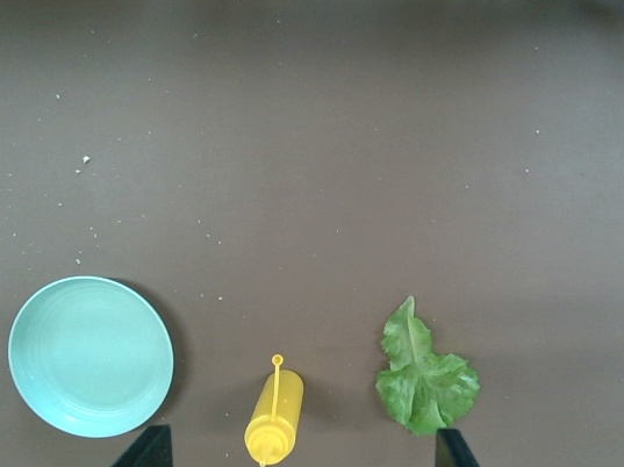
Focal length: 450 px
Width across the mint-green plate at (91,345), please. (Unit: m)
0.195 m or so.
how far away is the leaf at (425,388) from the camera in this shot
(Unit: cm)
54.8 cm, roughly.
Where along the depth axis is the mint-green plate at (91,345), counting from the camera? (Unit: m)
Approximately 0.549 m.
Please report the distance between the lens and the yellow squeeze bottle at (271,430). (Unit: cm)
Somewhere near 40.9 cm.
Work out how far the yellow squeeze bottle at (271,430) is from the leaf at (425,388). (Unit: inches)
Straight line: 8.6 in.
